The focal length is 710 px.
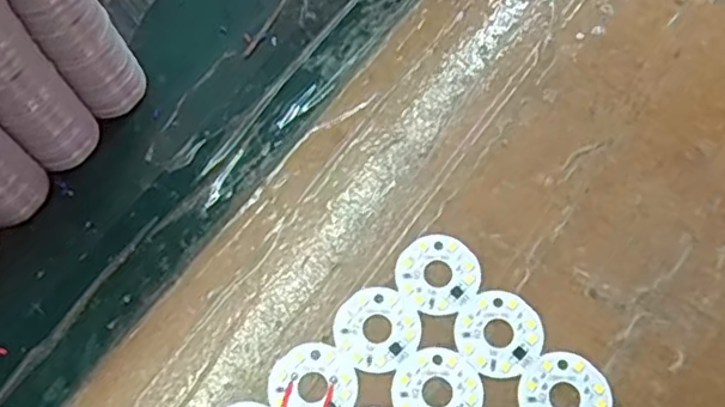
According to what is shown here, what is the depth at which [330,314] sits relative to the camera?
0.260 meters

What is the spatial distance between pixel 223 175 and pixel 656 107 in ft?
0.596

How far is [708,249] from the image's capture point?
0.265m

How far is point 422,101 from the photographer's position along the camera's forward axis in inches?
11.78

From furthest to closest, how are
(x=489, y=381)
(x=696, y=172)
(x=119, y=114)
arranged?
(x=119, y=114), (x=696, y=172), (x=489, y=381)

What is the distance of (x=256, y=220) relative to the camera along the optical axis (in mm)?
280

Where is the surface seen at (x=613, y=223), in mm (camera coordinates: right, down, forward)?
(96, 8, 272)

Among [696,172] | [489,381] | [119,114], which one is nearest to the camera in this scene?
[489,381]

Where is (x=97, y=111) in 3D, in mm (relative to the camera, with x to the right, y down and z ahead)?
(-114, -39, 305)

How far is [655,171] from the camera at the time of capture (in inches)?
11.06

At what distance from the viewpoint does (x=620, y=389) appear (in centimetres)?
24.4

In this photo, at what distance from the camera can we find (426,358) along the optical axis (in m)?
0.251

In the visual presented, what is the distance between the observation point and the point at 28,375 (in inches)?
10.33

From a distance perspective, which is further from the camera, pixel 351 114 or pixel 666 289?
pixel 351 114

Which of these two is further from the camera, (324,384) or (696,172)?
(696,172)

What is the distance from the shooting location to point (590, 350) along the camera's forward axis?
25.1 centimetres

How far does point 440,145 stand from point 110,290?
0.469 feet

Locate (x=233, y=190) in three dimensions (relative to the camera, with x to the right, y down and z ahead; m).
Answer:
(-0.053, -0.005, 0.290)

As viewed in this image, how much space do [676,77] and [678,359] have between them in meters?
0.122

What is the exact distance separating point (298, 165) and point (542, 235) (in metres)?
0.101

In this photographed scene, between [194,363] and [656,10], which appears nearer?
[194,363]

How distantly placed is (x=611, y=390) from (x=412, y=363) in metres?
0.069

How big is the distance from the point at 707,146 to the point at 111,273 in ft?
0.795
